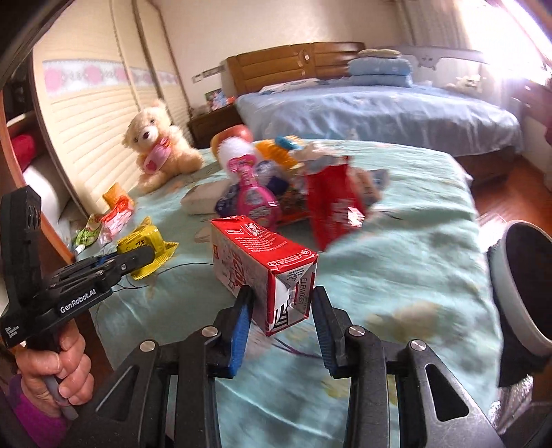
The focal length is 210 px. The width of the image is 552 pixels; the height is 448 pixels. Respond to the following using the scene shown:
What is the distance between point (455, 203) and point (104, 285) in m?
0.354

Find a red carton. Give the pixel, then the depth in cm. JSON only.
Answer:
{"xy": [264, 253], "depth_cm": 11.2}

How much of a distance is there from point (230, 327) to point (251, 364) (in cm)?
7.2

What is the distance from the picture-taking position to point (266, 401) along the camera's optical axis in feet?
0.354

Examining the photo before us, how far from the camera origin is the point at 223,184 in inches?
11.49

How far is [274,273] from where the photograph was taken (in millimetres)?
98

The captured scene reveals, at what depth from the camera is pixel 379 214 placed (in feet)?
0.689

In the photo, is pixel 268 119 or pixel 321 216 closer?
pixel 321 216

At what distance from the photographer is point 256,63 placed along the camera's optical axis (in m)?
1.780

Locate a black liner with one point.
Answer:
(524, 286)

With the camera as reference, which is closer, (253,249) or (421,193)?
(253,249)

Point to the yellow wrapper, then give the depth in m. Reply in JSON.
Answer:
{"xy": [147, 243], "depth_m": 0.172}

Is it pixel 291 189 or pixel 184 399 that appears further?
pixel 291 189

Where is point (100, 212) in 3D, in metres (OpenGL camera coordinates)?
(-0.596, 0.080, -0.512)

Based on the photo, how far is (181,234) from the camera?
277mm

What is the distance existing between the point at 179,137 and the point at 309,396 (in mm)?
545

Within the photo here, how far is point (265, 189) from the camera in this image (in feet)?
0.787

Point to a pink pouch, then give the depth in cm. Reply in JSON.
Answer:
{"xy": [253, 198], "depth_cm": 23.0}

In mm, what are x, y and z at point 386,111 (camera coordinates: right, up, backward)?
(323, 382, -504)

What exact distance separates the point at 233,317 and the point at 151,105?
0.540 metres

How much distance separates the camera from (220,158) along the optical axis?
0.275 meters
